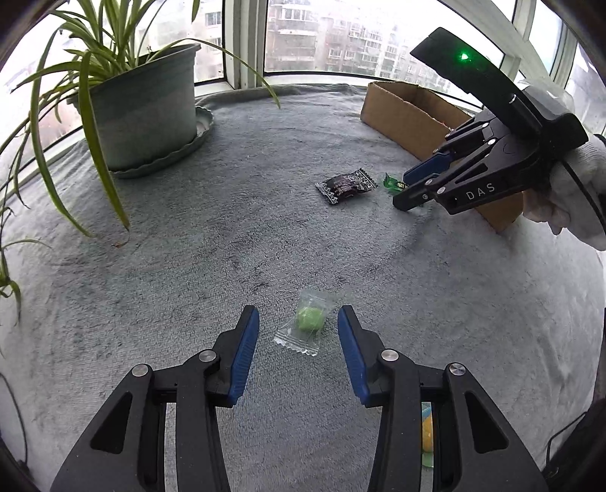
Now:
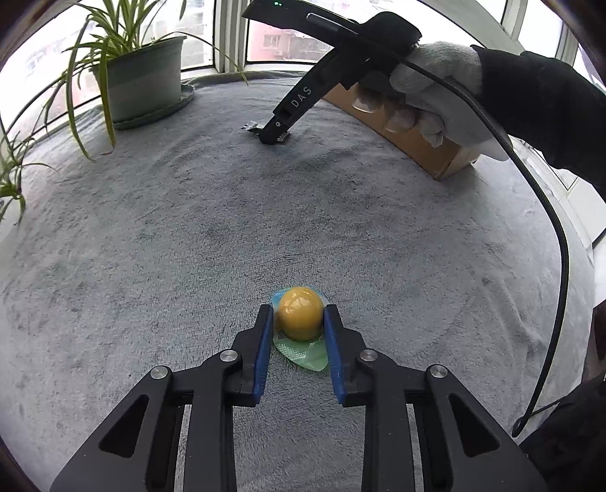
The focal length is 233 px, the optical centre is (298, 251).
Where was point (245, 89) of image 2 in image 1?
[275, 111]
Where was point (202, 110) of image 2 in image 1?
[233, 148]
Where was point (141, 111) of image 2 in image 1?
[150, 154]
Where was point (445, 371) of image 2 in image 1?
on the gripper
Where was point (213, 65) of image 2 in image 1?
[224, 78]
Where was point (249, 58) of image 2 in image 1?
[267, 68]
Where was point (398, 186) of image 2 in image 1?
[477, 256]
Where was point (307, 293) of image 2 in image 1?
hidden
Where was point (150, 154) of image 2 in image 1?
[184, 232]
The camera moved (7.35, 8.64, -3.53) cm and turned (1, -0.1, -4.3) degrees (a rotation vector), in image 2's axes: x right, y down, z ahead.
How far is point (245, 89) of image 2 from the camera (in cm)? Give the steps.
Match in image 1: (275, 111)
Lens distortion: too large to triangulate
Depth by eye ≈ 32.2 cm
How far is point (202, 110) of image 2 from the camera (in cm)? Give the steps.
Match in image 1: (233, 148)
Lens distortion: too large to triangulate
Depth by eye ≈ 26.3 cm
